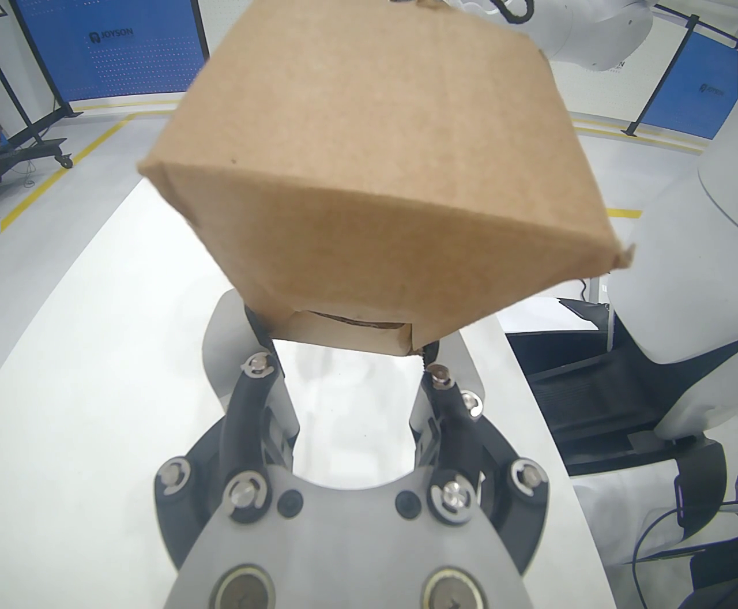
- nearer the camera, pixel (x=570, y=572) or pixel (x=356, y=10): pixel (x=356, y=10)
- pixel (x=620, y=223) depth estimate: 1678 millimetres
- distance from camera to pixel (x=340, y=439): 258 millimetres
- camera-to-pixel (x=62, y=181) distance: 1658 millimetres
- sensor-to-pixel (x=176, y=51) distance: 2178 millimetres
